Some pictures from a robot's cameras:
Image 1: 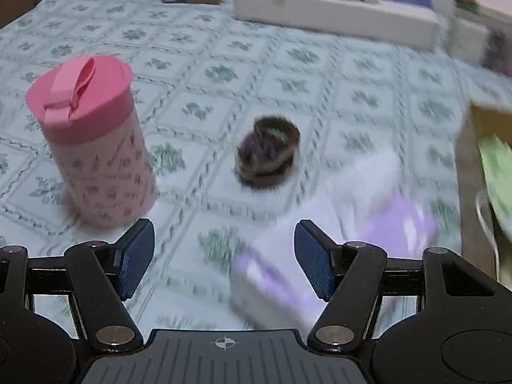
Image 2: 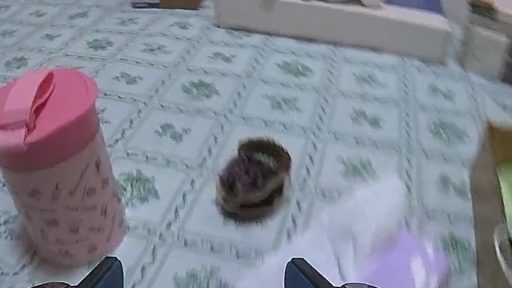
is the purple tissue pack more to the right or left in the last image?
right

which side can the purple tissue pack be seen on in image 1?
right

